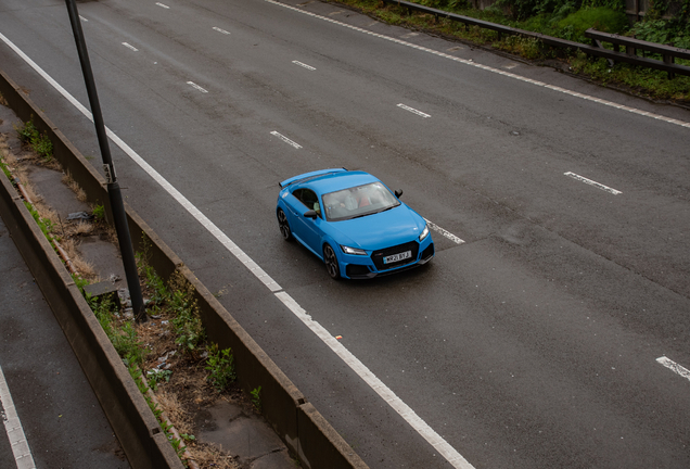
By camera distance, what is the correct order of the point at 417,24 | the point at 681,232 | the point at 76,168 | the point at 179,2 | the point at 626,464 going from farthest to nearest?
the point at 179,2 > the point at 417,24 > the point at 76,168 > the point at 681,232 > the point at 626,464

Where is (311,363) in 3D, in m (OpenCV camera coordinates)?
(-0.47, 1.82, 9.62)

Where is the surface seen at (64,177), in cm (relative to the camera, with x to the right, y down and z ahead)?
(-665, -135, 1616)

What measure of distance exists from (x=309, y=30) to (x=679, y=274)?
20884mm

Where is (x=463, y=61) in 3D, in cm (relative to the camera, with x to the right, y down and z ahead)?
(411, -598, 2356)

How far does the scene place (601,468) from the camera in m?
7.54

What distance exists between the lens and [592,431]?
26.5 feet

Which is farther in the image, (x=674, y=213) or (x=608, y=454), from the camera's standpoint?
(x=674, y=213)

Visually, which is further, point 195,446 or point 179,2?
point 179,2

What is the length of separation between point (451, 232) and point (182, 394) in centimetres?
617

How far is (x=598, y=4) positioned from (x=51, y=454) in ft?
73.2

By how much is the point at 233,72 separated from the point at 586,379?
18281mm

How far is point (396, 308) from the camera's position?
10.7m

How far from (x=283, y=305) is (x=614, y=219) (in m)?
6.67

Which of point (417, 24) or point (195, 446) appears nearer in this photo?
point (195, 446)

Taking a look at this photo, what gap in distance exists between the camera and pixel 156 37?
2870 centimetres

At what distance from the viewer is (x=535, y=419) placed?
27.3ft

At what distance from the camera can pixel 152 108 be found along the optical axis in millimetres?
20875

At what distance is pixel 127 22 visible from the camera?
3127 centimetres

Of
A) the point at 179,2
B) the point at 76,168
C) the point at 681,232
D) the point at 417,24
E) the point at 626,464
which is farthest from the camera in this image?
the point at 179,2

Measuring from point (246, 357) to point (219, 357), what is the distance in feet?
3.62

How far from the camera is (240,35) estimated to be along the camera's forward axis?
28.7 meters

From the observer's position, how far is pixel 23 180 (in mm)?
15742
